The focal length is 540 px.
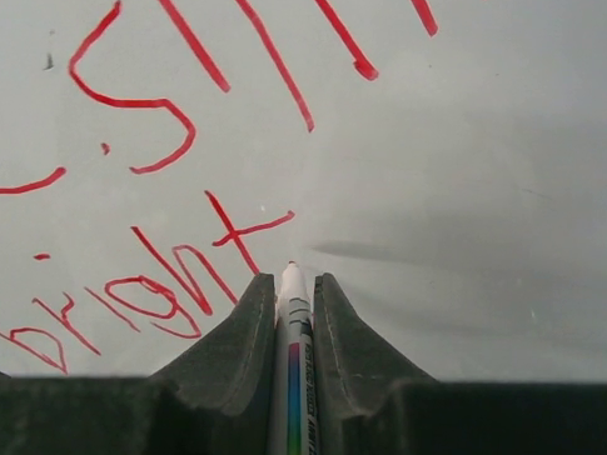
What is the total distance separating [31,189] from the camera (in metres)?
0.215

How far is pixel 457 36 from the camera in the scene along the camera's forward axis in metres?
0.146

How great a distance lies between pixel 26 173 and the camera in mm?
209

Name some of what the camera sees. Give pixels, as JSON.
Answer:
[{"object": "white marker", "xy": [292, 408]}]

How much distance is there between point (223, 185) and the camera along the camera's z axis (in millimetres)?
200

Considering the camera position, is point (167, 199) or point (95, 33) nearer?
point (95, 33)

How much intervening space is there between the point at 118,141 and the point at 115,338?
0.137m

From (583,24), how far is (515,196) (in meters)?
0.063

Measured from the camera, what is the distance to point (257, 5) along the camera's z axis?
0.148m

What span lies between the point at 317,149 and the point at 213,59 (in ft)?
0.147

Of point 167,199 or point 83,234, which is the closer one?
point 167,199

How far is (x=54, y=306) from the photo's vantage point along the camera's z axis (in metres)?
0.276

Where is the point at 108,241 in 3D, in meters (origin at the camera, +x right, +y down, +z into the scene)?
(-0.084, 0.006, 0.233)

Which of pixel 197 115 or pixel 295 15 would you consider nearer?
pixel 295 15

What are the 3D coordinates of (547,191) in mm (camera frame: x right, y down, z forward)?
(83, -12, 185)

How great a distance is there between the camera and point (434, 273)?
22.4cm

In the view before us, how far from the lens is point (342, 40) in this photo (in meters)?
0.152

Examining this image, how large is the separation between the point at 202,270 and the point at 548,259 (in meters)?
0.143
